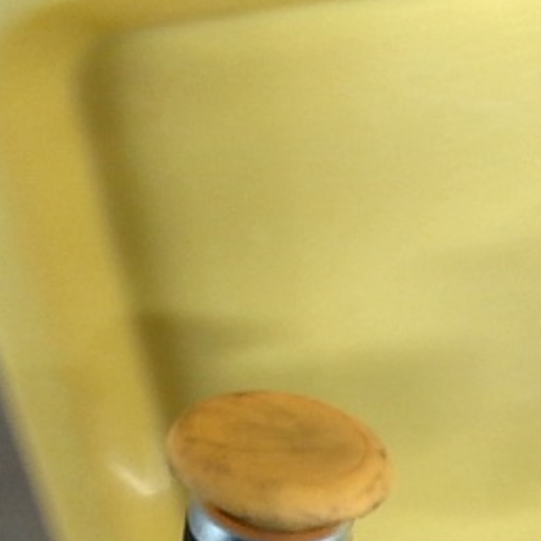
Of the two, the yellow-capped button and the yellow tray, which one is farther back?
yellow tray
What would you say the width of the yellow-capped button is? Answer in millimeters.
37
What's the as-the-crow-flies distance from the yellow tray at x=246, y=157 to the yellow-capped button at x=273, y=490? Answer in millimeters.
89
